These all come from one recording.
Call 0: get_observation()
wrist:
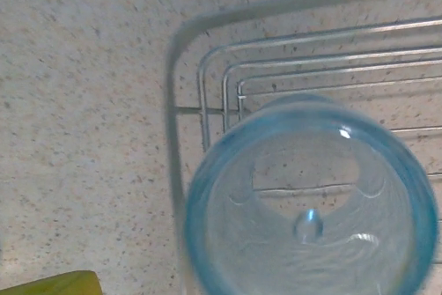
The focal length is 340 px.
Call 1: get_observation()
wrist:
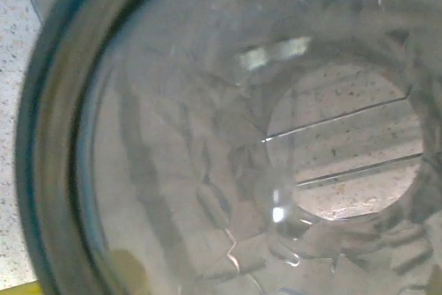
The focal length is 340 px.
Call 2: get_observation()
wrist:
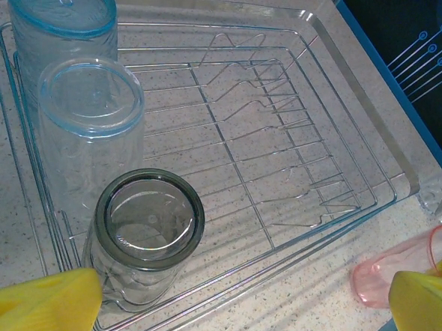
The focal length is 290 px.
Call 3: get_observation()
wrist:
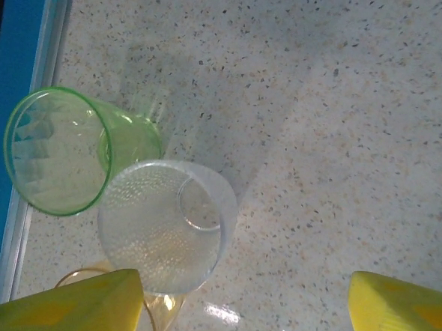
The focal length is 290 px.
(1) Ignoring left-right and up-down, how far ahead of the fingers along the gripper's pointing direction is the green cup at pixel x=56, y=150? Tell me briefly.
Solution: 11.5 centimetres or so.
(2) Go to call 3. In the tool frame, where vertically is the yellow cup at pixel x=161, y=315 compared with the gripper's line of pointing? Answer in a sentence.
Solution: Shift 8.7 centimetres down to line up.
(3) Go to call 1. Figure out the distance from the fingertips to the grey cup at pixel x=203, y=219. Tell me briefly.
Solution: 13.2 centimetres, roughly.
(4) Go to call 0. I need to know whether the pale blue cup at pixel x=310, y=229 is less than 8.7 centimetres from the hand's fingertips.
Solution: No
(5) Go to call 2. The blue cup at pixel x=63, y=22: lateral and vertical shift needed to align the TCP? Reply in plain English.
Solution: 12.1 centimetres left and 7.8 centimetres up to line up with the blue cup at pixel x=63, y=22.
